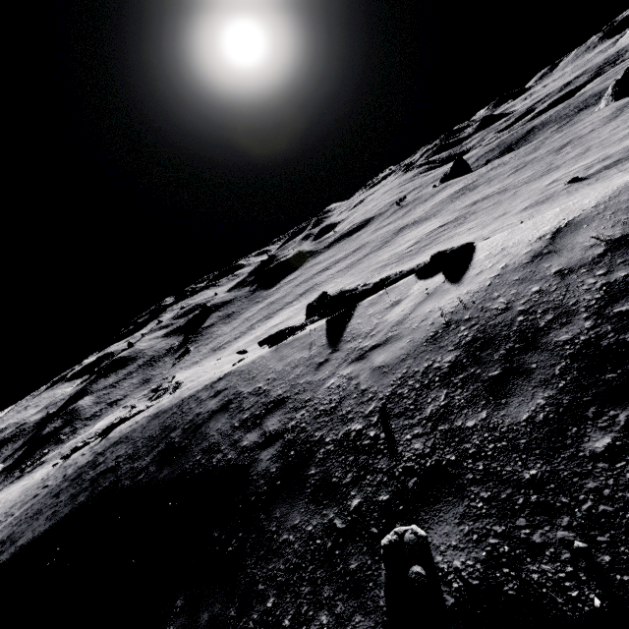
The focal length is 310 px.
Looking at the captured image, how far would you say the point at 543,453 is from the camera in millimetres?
2641

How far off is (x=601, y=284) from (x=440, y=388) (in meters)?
2.10

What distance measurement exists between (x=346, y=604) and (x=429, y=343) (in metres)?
3.24

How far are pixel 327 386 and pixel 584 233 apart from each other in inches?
180

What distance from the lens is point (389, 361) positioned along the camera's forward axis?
5086 millimetres

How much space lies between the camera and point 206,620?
3.82m

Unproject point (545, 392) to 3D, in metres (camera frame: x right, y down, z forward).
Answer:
(2.21, 0.75, 3.00)

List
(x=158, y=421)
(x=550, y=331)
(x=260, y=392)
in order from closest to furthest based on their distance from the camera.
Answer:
(x=550, y=331)
(x=260, y=392)
(x=158, y=421)

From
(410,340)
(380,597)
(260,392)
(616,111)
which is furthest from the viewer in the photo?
(616,111)

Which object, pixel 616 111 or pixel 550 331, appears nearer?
pixel 550 331

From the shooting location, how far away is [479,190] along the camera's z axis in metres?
65.6

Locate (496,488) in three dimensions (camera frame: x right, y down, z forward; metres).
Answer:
(1.54, 1.48, 2.66)

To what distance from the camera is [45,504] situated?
1180 cm

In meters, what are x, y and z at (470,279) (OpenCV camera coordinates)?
(2.73, -0.61, 5.51)

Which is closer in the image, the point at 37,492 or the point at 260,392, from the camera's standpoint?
the point at 260,392

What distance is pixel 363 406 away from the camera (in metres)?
4.67

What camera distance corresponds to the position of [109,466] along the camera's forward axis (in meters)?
10.2

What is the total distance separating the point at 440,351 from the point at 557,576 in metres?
2.67

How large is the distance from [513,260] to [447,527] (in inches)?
157

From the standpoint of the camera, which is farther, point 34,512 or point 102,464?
point 34,512

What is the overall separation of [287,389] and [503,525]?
501 cm

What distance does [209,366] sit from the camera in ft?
106

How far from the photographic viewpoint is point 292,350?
8.73 meters
